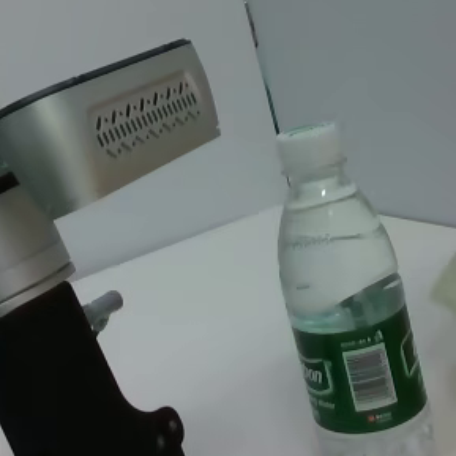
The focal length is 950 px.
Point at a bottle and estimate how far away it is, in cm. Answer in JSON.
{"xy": [349, 338], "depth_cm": 46.3}
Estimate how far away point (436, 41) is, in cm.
78.9
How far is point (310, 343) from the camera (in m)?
0.474
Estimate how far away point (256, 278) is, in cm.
84.2
